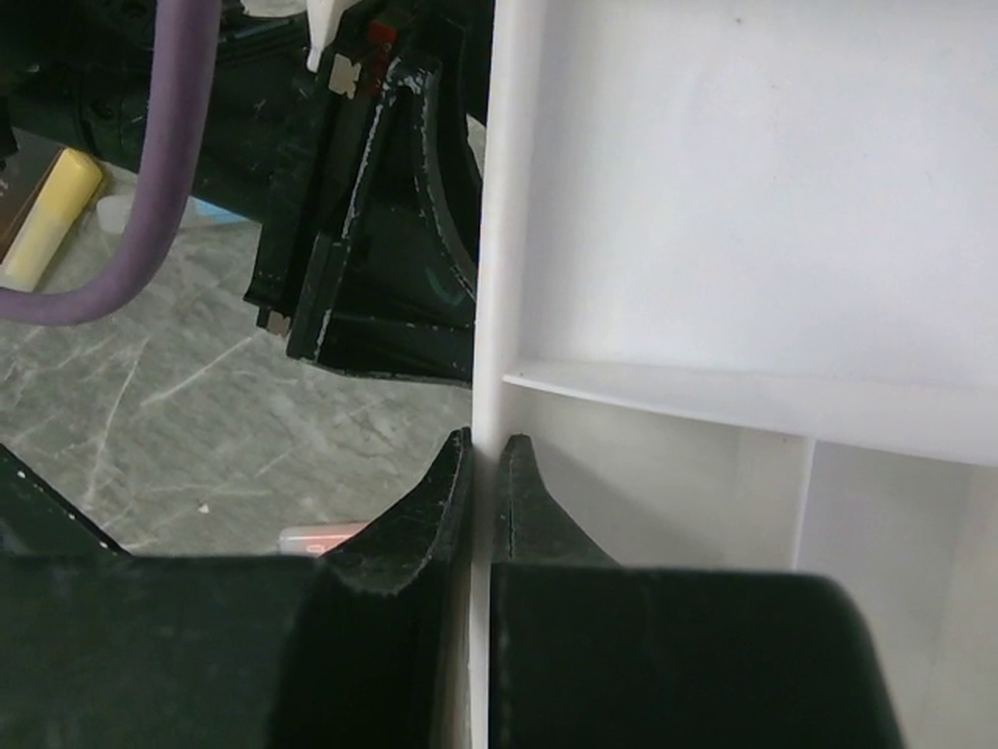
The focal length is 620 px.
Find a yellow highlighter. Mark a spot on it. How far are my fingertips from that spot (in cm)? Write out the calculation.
Where the fingertips would meet: at (489, 447), depth ≈ 14.9 cm
Yellow highlighter: at (74, 180), depth ≈ 37.4 cm
Forward = object depth - fingertip depth = 37.4 - 14.9 = 22.5 cm
Right of the fingertips ≈ -26.4 cm
Down from the fingertips ≈ -13.6 cm
Straight-line distance = √(forward² + right² + down²) = √(22.5² + (-26.4)² + (-13.6)²) = 37.3 cm
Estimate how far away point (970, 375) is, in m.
0.171
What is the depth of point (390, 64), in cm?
15.1
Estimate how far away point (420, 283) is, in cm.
18.9
